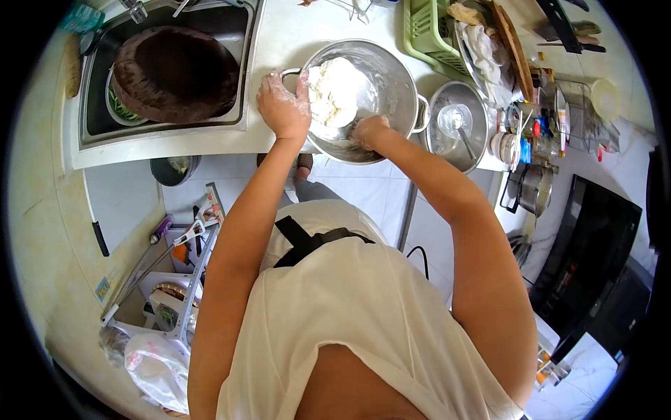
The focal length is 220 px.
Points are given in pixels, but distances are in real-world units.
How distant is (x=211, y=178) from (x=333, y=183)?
771mm

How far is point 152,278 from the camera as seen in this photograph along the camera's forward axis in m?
0.613

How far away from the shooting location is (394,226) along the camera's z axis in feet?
5.407

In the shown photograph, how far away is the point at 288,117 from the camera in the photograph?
1.026 feet

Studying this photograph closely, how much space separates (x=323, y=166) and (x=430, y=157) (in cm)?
104.4

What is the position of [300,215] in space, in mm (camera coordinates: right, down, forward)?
(-66, 32, 394)

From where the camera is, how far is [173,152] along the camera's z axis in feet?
1.384

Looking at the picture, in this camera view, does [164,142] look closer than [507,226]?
Yes

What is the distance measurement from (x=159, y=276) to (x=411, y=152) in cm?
100.4

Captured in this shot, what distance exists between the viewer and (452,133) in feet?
1.833

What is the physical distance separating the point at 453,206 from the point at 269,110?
32.0 centimetres

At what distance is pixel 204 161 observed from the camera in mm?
1062

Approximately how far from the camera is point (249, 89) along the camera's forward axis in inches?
16.72

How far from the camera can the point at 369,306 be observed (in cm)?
20.7

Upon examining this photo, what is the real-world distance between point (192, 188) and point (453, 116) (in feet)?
4.426

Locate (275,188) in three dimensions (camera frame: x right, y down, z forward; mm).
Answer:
(-92, -15, 317)

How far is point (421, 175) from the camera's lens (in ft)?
1.059

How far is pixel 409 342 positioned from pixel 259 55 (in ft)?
1.905

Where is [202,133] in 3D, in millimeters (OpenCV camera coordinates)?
(-316, -153, 421)
